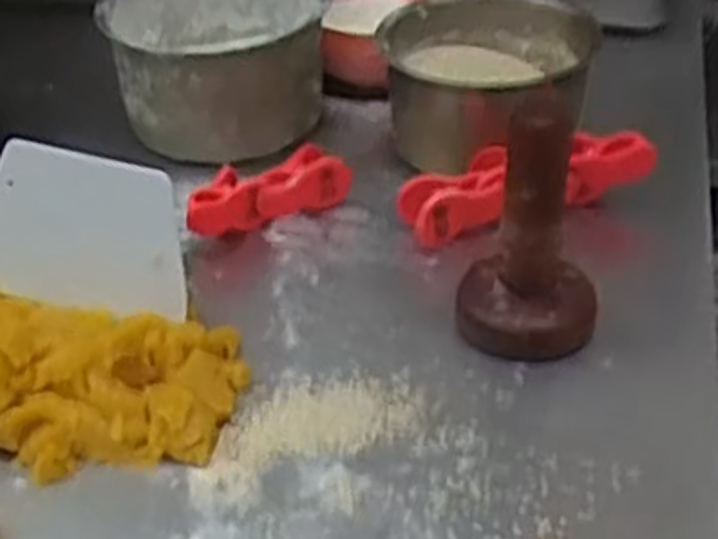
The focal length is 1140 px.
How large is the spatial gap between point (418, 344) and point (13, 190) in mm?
229

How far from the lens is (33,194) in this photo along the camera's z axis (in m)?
0.586

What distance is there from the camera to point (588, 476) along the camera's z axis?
20.80 inches

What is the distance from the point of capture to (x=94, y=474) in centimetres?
52.1

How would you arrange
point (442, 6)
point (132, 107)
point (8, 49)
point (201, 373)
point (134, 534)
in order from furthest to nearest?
1. point (8, 49)
2. point (442, 6)
3. point (132, 107)
4. point (201, 373)
5. point (134, 534)

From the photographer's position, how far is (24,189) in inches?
23.08

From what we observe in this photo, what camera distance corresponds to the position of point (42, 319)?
56.8 centimetres

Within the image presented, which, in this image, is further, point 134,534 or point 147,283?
point 147,283

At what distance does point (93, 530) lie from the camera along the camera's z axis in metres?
0.493

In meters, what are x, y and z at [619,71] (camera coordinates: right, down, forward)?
(0.174, -0.134, 0.788)

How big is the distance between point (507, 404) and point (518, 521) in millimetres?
71

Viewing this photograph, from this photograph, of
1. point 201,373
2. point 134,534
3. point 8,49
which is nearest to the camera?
point 134,534

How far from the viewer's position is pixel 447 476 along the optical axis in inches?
20.67

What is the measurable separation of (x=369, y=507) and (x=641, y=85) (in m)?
0.414

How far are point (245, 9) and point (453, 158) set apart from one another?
0.210m

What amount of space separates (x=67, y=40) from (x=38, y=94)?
0.528 ft

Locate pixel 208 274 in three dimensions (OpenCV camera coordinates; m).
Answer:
(-0.085, 0.003, 0.644)

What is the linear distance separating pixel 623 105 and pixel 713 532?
14.17 inches

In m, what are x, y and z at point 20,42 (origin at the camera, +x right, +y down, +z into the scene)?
(-0.300, -0.202, 0.978)

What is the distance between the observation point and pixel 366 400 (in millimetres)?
560

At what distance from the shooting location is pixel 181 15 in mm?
800

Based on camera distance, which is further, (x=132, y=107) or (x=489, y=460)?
(x=132, y=107)

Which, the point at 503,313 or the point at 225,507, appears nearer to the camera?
the point at 225,507
